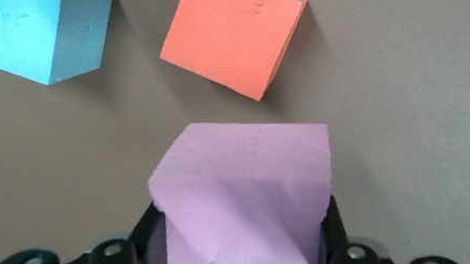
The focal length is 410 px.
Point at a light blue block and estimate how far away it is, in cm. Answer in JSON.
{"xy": [34, 22], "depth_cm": 23.9}
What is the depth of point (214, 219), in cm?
13.9
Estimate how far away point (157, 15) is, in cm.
28.8
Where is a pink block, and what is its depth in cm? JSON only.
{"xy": [244, 221], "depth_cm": 13.8}
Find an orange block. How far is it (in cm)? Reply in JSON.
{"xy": [233, 29], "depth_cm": 22.1}
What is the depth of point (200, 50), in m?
0.226
